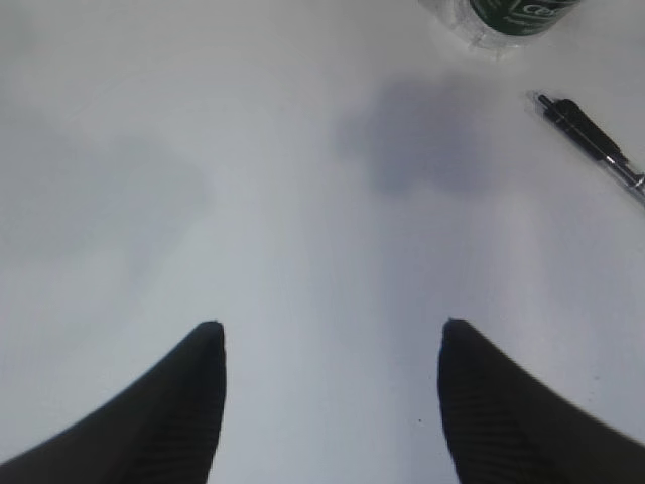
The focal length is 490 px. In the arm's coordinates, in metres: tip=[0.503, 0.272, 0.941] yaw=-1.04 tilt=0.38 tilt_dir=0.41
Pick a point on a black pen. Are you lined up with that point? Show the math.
Black pen: pixel (562, 113)
Going straight down, the gripper lands at: (313, 284)
Error right in the image: about 0.143 m
Error up in the image: about 0.099 m
Image right, in the arm's axes = (cos(yaw), sin(yaw)) = (cos(-1.04), sin(-1.04)) = (0.506, -0.862)
Image up, in the arm's axes = (-sin(yaw), cos(yaw)) = (0.862, 0.506)
Move = error right * image right + error up * image up = 0.143 * (0.506, -0.862) + 0.099 * (0.862, 0.506) = (0.158, -0.073) m
New position = tip + move = (0.503, 0.272) + (0.158, -0.073) = (0.661, 0.199) m
Distance to move = sqrt(0.158^2 + (-0.073)^2) = 0.174 m
Lined up (within 0.02 m)? 0.174 >= 0.02, so no
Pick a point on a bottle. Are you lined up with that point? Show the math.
Bottle: pixel (500, 25)
Going straight down, the gripper lands at: (313, 284)
Error right in the image: about 0.100 m
Error up in the image: about 0.142 m
Image right, in the arm's axes = (cos(yaw), sin(yaw)) = (cos(-1.04), sin(-1.04)) = (0.506, -0.862)
Image up, in the arm's axes = (-sin(yaw), cos(yaw)) = (0.862, 0.506)
Move = error right * image right + error up * image up = 0.100 * (0.506, -0.862) + 0.142 * (0.862, 0.506) = (0.173, -0.014) m
New position = tip + move = (0.503, 0.272) + (0.173, -0.014) = (0.676, 0.258) m
Distance to move = sqrt(0.173^2 + (-0.014)^2) = 0.174 m
Lined up (within 0.02 m)? 0.174 >= 0.02, so no
